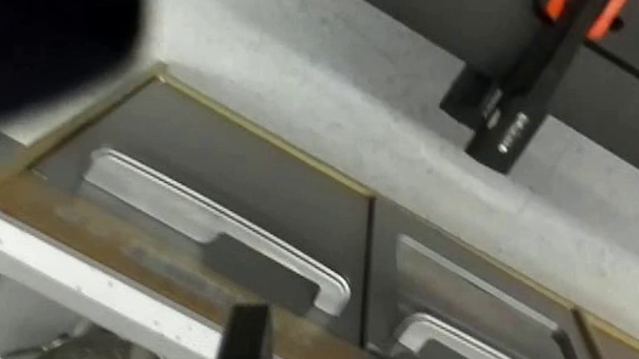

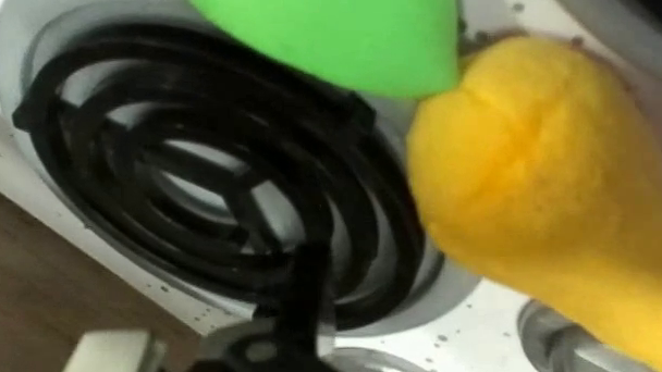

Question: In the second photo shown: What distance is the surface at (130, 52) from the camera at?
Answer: 0.180 metres

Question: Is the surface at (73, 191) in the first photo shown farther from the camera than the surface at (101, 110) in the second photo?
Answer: yes

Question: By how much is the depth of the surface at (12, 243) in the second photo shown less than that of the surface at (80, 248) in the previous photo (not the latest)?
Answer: 0.338 metres

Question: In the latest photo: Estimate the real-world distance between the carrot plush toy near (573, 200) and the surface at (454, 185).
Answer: 0.021 metres

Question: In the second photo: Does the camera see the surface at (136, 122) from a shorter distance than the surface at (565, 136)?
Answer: no

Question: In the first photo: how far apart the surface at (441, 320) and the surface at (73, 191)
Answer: 0.320 metres

